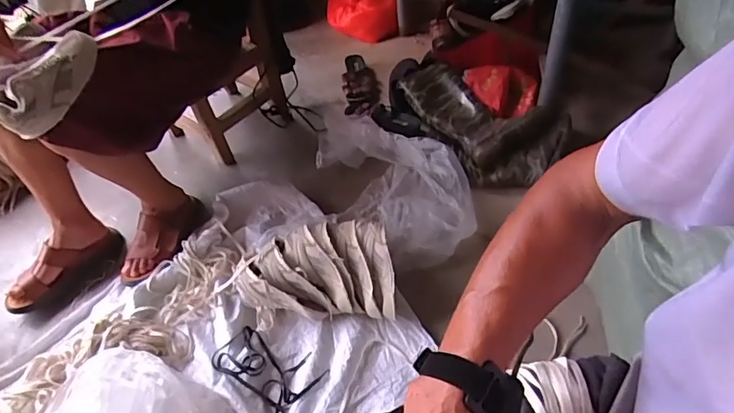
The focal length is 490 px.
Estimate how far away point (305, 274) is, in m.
0.97
